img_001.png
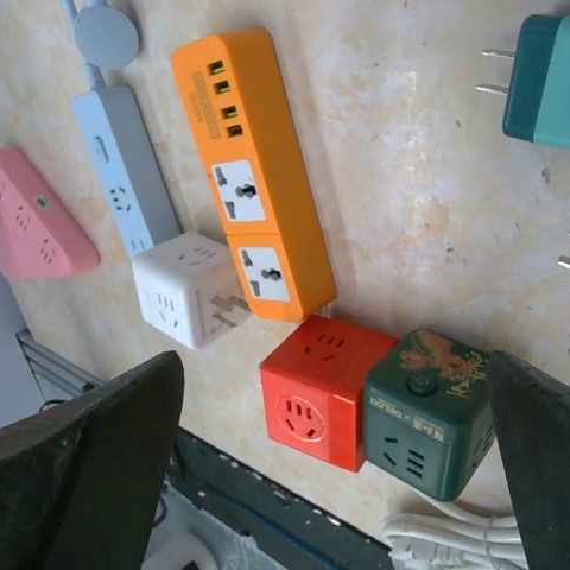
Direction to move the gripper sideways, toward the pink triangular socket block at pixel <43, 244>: left.
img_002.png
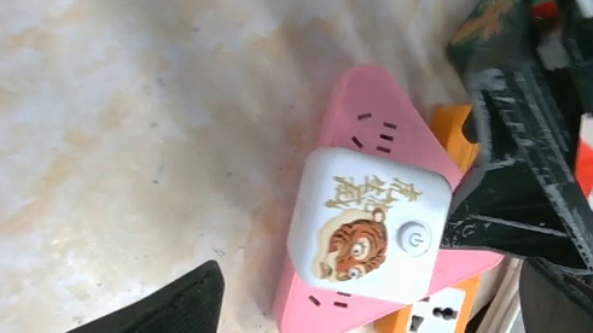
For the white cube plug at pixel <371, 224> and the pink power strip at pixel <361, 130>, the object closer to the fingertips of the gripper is the white cube plug.
